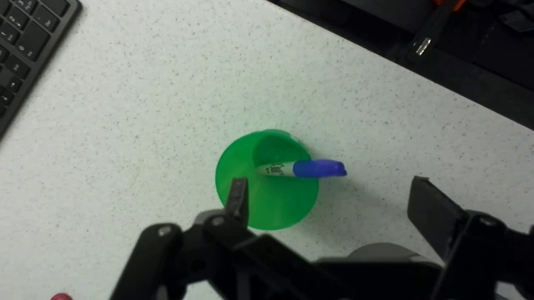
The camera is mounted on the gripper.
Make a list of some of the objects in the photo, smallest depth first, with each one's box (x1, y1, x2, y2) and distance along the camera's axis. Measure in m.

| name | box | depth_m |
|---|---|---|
| blue marker | [257, 160, 347, 178] | 0.195 |
| green plastic cup | [215, 129, 319, 230] | 0.254 |
| black keyboard | [0, 0, 81, 138] | 0.294 |
| black orange tool | [400, 0, 466, 63] | 0.327 |

